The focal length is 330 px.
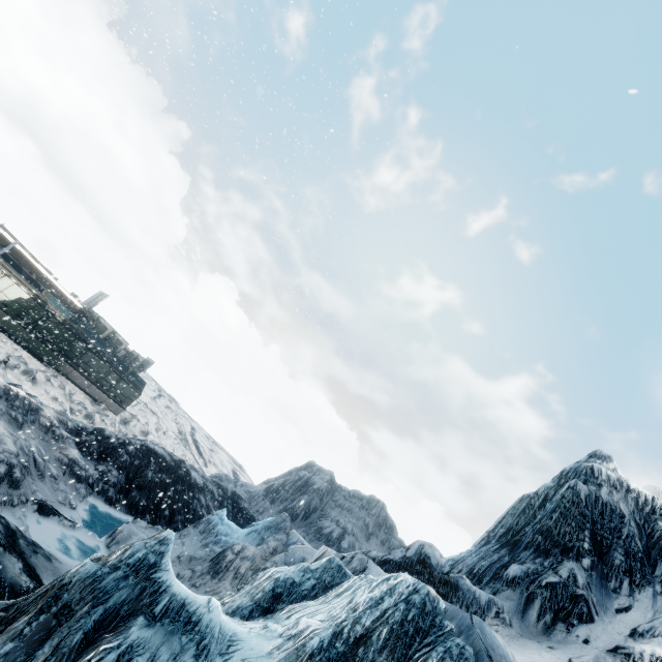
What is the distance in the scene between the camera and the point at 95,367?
26.9 meters

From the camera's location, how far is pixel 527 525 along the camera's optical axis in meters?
18.2

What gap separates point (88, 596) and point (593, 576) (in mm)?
19609

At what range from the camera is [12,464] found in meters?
9.88

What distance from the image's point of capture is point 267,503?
34.4m

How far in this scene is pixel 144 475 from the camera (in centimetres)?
1816

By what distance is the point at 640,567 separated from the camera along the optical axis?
1494 centimetres

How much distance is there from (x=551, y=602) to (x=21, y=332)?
34181 mm

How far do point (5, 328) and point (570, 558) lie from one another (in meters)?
35.9

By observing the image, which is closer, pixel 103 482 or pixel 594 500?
pixel 103 482

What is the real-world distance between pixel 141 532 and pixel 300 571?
1088cm

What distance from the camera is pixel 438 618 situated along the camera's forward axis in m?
4.26

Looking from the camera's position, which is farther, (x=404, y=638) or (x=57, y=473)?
(x=57, y=473)

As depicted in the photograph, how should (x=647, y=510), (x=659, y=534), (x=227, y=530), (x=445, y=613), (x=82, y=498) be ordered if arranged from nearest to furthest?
(x=445, y=613), (x=82, y=498), (x=227, y=530), (x=659, y=534), (x=647, y=510)

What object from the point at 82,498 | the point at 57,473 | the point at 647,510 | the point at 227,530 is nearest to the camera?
the point at 57,473

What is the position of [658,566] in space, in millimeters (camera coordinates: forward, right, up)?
(15086, 14921, -10725)

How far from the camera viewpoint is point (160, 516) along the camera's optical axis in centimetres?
1808

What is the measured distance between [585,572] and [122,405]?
33068 millimetres

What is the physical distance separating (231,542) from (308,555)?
350cm

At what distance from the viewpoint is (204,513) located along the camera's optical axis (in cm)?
2133

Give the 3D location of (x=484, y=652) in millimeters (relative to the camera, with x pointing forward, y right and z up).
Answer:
(3807, 1767, -3694)

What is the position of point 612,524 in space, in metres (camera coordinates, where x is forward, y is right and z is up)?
(16.70, 14.22, -9.79)

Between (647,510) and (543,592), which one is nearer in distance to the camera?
(543,592)
